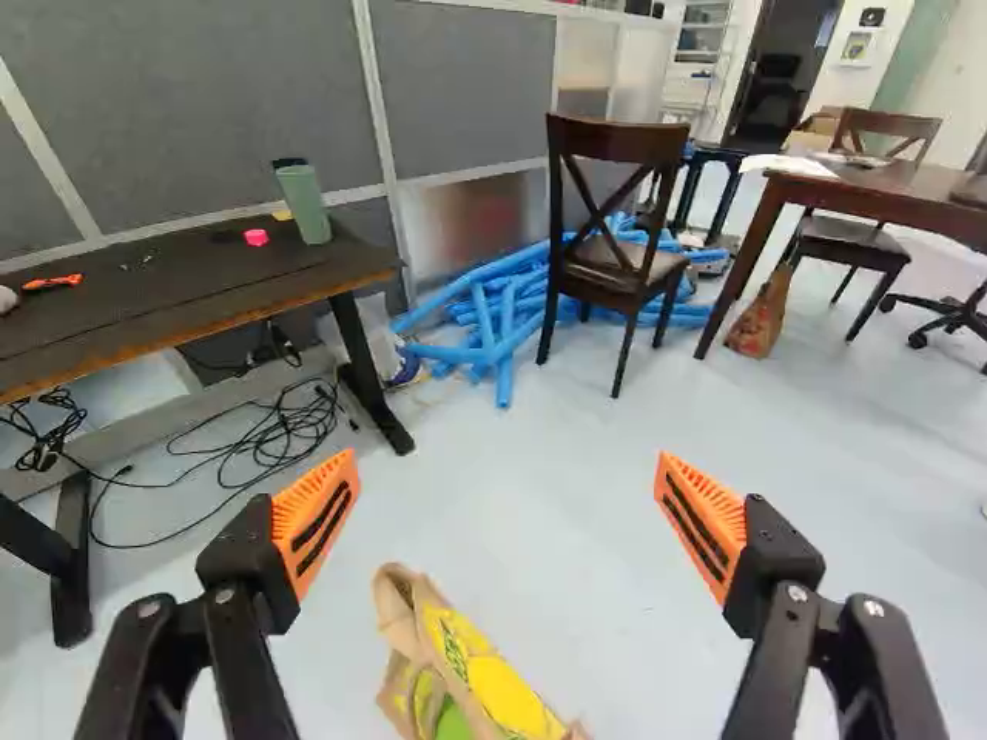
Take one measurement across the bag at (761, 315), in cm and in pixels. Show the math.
True size ≈ 43.8 cm
Endpoints: (743, 353), (788, 263)
Size in the image = √((788 - 743)² + (353 - 263)²) = 101 px
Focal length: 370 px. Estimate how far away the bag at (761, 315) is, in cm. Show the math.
Distance = focal length · true size / size in the image = 370 · 43.8 / 101 = 160.5 cm
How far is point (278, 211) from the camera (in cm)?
118.6
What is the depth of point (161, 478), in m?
1.164
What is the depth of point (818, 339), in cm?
179.9
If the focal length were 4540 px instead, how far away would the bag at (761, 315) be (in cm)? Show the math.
Distance = focal length · true size / size in the image = 4540 · 43.8 / 101 = 1968.8 cm
